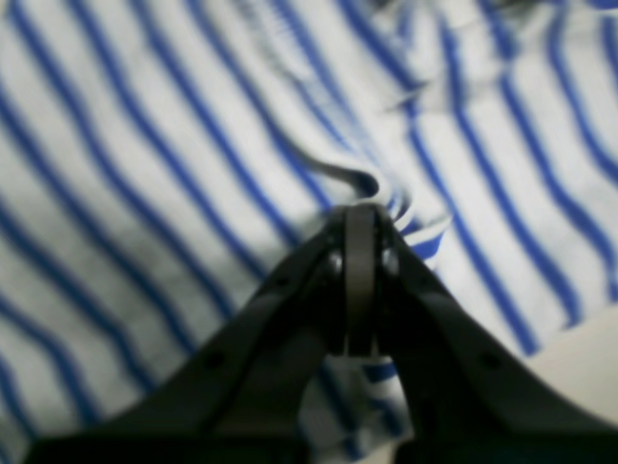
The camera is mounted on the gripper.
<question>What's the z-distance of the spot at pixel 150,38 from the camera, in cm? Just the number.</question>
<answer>14.2</answer>
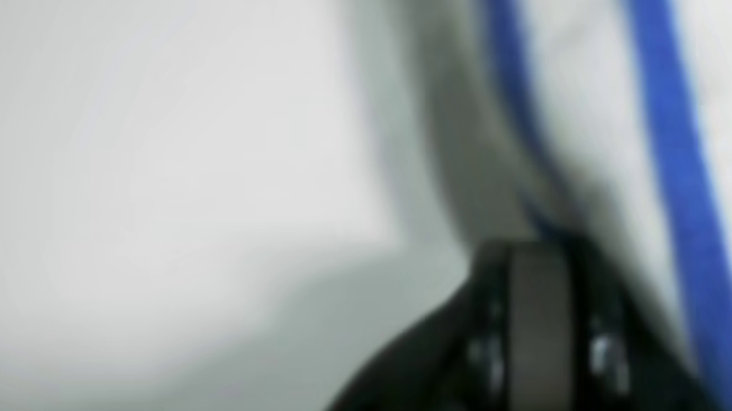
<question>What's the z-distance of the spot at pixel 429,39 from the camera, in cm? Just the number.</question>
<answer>12.2</answer>
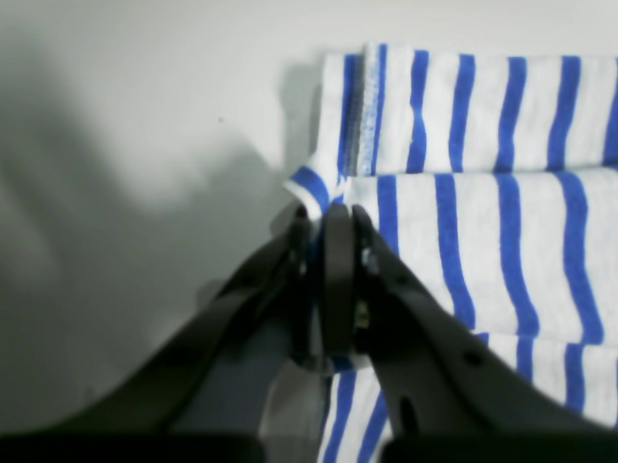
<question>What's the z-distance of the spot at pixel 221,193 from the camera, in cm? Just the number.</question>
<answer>16.7</answer>
